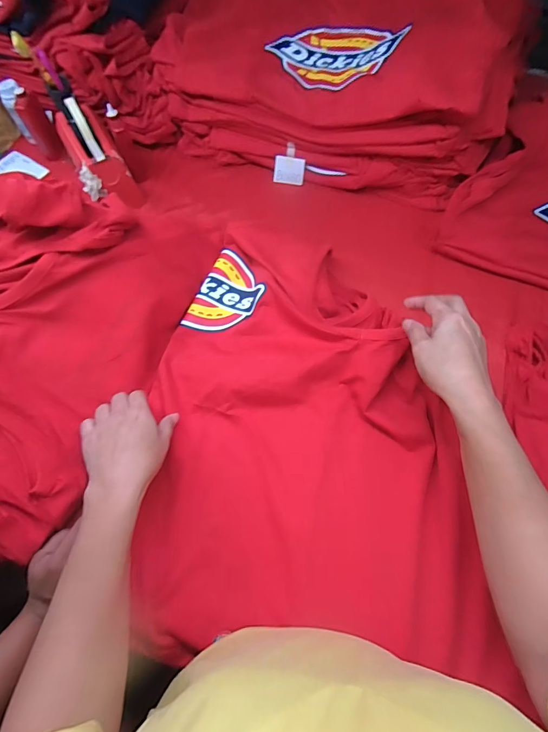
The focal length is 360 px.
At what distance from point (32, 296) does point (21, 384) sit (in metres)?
0.106

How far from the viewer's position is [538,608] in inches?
11.07

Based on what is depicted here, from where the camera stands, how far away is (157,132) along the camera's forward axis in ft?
2.220

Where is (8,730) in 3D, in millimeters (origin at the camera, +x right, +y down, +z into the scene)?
(-195, 268, 267)

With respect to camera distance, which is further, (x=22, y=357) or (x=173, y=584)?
(x=22, y=357)

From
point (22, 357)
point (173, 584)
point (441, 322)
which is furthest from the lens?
point (22, 357)

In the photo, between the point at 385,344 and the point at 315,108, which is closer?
the point at 385,344

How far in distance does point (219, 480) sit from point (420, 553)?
0.238m

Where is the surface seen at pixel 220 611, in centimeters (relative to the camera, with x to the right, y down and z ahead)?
(-5.6, 25.9, 38.2)

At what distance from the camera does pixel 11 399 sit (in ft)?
1.366

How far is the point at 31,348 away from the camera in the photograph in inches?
17.29

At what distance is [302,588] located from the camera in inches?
15.41

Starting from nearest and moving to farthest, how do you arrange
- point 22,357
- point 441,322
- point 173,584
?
point 441,322, point 173,584, point 22,357

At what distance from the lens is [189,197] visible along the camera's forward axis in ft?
2.122

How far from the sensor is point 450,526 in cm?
40.1

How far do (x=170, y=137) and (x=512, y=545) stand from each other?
80.1cm

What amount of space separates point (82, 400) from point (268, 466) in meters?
0.243

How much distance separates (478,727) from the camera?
7.82 inches

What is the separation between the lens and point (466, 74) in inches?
18.63

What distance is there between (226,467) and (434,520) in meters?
0.244

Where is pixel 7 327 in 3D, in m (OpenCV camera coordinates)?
(-0.315, -0.046, 0.429)

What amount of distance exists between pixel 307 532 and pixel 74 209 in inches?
18.96

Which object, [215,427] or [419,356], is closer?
[419,356]
